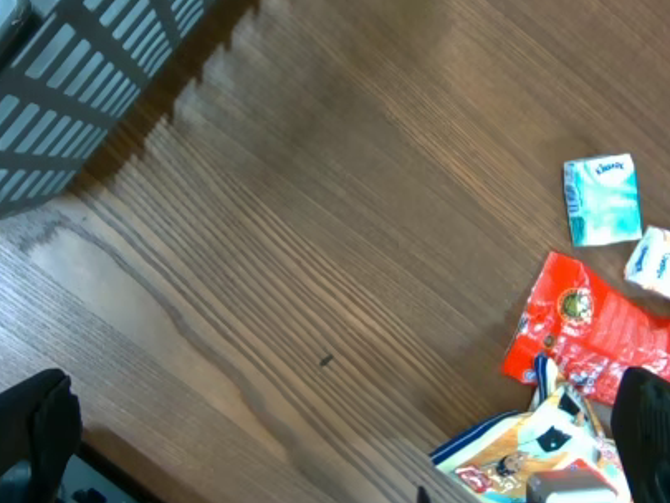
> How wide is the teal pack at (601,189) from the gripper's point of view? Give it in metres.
0.06 metres
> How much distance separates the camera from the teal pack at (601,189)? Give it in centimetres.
44 centimetres
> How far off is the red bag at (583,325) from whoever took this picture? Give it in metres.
0.45 metres
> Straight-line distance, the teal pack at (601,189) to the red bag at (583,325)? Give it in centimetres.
11 centimetres
